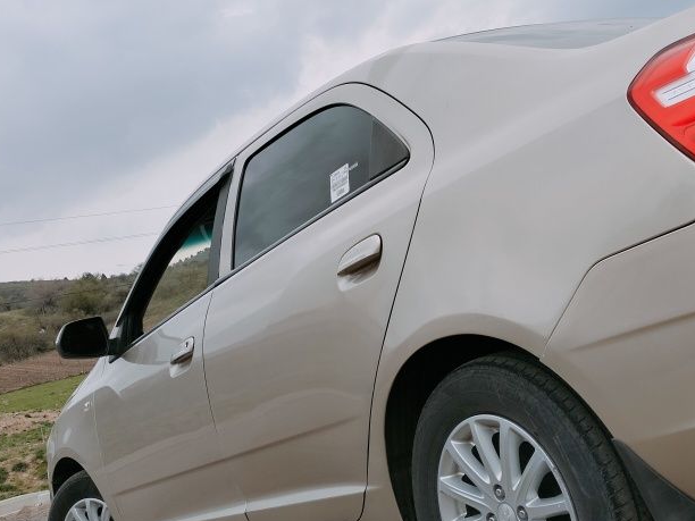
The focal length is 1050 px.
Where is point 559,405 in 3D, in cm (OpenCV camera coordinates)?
(46, 31, 226)

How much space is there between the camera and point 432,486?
2651mm

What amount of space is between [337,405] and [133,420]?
5.03ft

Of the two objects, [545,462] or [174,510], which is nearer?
[545,462]

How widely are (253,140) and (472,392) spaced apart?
1620 mm

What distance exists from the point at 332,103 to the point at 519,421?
51.4 inches

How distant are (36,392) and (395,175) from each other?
177 ft

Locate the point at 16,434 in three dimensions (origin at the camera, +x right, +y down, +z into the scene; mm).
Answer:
(-9691, 5080, 32339)

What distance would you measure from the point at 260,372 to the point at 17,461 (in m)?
22.8

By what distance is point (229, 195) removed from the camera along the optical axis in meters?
3.82

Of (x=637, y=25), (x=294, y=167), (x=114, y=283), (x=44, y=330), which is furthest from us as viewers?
(x=44, y=330)

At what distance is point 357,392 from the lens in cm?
281

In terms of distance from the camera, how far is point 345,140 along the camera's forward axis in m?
3.14

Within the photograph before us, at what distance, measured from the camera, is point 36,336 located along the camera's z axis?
261 feet

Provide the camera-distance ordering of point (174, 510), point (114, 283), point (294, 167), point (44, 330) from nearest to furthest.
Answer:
point (294, 167) < point (174, 510) < point (114, 283) < point (44, 330)

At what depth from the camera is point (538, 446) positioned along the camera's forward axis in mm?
2332

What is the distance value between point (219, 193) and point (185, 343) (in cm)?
57

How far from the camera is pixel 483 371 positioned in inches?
95.6

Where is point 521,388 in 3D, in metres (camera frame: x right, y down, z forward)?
(0.39, 0.29, 2.33)

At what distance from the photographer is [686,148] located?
6.70 feet

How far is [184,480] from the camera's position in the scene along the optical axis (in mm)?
3898

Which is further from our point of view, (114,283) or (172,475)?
(114,283)

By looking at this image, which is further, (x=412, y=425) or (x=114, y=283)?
(x=114, y=283)
